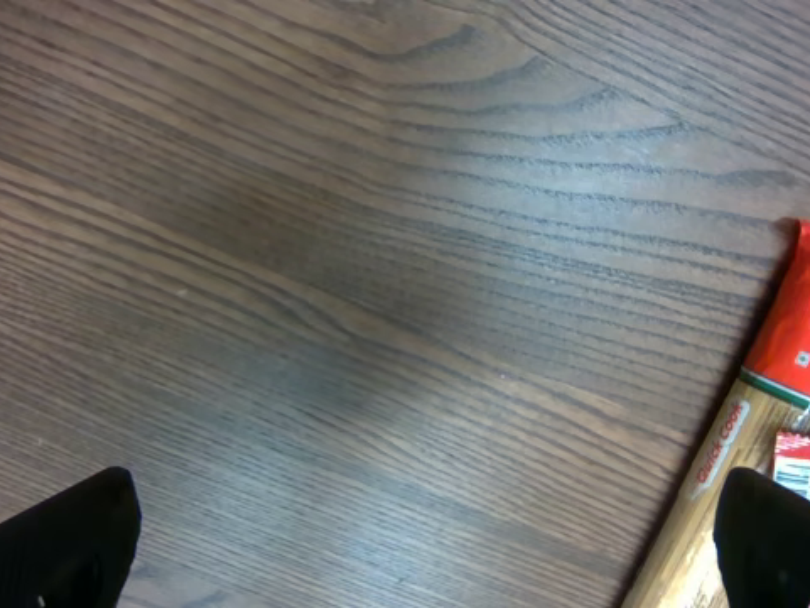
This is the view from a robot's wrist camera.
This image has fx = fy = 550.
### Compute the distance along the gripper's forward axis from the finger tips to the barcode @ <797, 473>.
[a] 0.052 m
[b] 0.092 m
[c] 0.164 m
[b] 0.092 m

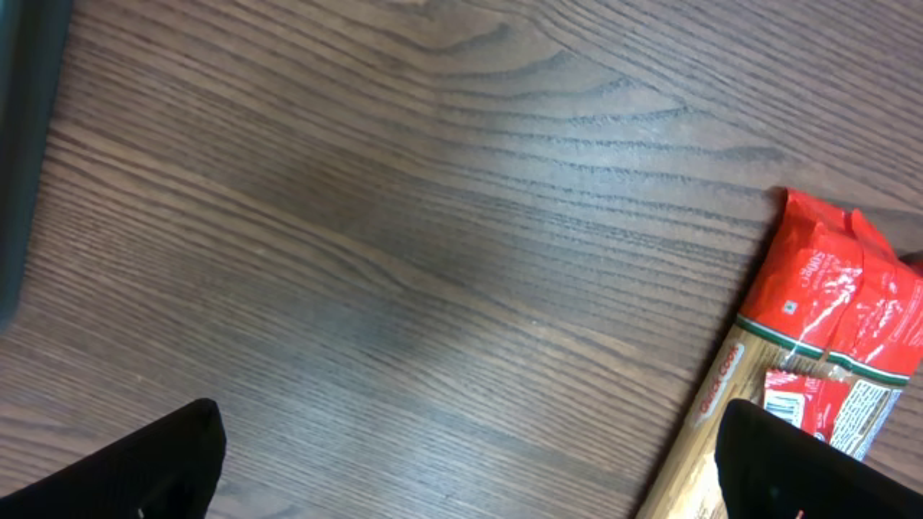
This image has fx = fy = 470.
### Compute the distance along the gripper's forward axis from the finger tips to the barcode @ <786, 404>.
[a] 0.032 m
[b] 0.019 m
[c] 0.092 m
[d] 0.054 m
[c] 0.092 m

